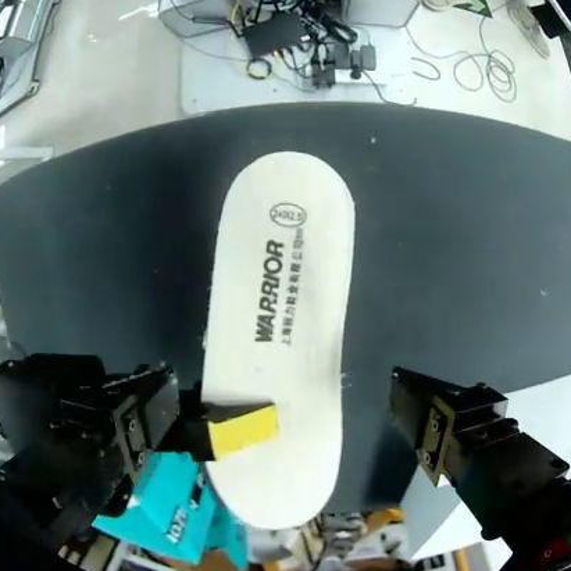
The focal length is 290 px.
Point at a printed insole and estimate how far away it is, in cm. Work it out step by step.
Location: (281, 306)
Opposite edges: (205, 335), (342, 344)
Span in pixels = sqrt((342 - 205)^2 + (344 - 335)^2) = 137 px
True span: about 6.9 cm
Depth = focal length * true span / span in pixels = 290 * 6.9 / 137 = 14.6 cm
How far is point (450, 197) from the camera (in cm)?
26.4
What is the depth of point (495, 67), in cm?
75.0
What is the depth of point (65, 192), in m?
0.30
